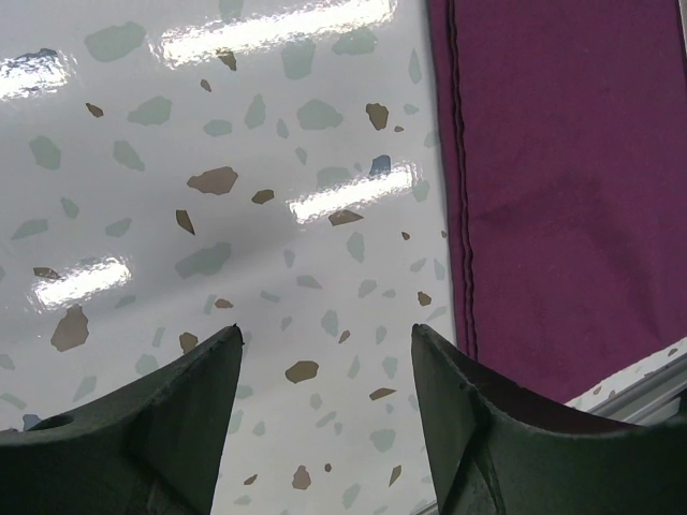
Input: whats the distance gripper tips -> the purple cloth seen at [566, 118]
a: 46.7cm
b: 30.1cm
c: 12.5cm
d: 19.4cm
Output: d
